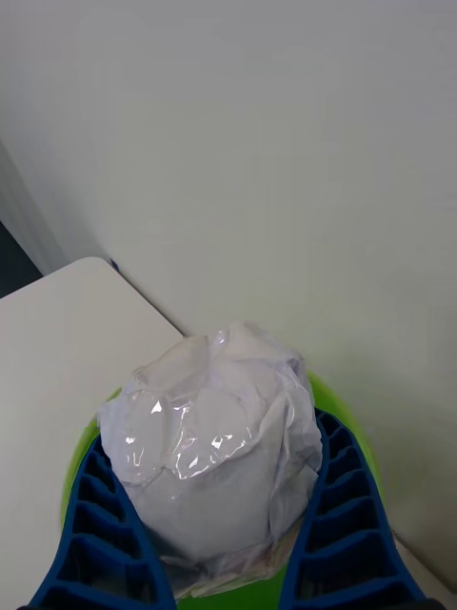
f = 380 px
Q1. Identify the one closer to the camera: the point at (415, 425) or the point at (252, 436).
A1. The point at (252, 436).

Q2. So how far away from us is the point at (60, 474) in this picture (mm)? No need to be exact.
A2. 419 mm.

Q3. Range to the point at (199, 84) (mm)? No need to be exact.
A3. 278 mm.

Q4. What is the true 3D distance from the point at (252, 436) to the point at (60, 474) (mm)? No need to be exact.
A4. 411 mm.

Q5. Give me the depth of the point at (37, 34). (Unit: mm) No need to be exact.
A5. 450 mm.

